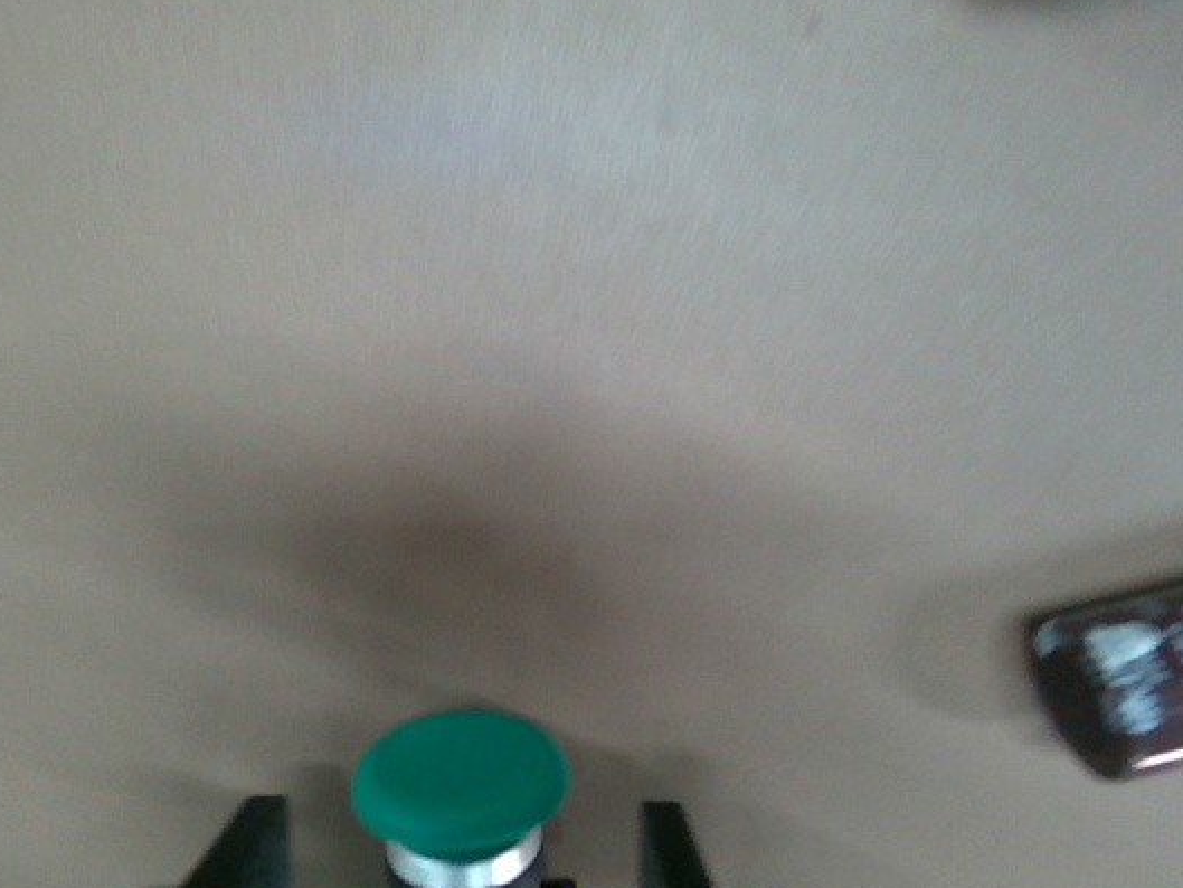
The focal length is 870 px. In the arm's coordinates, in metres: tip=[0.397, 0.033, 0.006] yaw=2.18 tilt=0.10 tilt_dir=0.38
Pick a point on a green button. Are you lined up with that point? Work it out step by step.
Green button: at (464, 781)
Going straight down, the gripper lands at: (469, 844)
Gap right in the image ~ 0.001 m
Gap up in the image ~ 0.019 m
Image right, in the arm's axes = (cos(yaw), sin(yaw)) = (cos(2.18), sin(2.18)) = (-0.572, 0.820)
Image up, in the arm's axes = (-sin(yaw), cos(yaw)) = (-0.820, -0.572)
Move = gap right * image right + gap up * image up = 0.001 * (-0.572, 0.820) + 0.019 * (-0.820, -0.572) = (-0.016, -0.010) m
Goal = tip + move = (0.397, 0.033) + (-0.016, -0.010) = (0.381, 0.023) m
Length of the move = sqrt((-0.016)**2 + (-0.010)**2) = 0.019 m
Lined up (within 0.02 m)? 0.019 < 0.02, so yes
